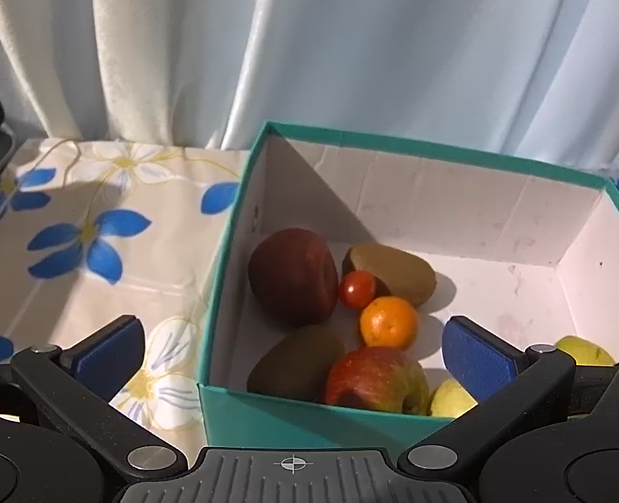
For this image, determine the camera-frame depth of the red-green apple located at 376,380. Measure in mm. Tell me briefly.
Estimated at 232 millimeters.
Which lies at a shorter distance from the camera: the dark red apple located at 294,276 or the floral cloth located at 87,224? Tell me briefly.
It looks like the dark red apple is nearer.
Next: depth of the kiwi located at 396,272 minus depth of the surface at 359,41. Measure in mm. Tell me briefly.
Close to -65 millimeters.
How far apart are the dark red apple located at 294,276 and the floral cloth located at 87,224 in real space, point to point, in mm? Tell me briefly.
Somewhere around 199 millimeters.
